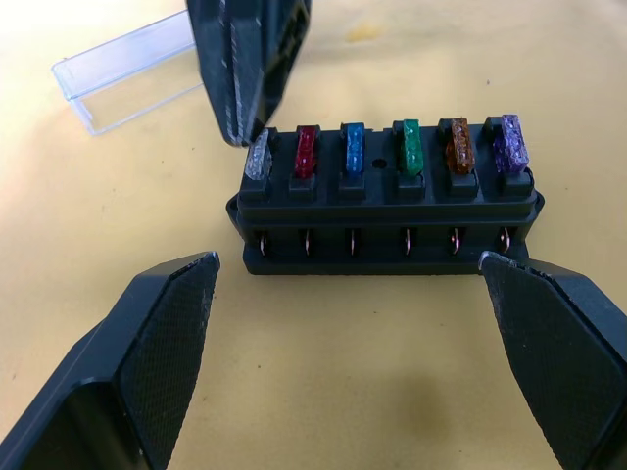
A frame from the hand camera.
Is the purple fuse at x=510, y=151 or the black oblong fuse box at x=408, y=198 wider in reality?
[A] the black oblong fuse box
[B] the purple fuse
A
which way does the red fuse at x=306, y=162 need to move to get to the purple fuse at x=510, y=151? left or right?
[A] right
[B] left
A
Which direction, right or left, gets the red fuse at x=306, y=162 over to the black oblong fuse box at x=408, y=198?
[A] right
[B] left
A
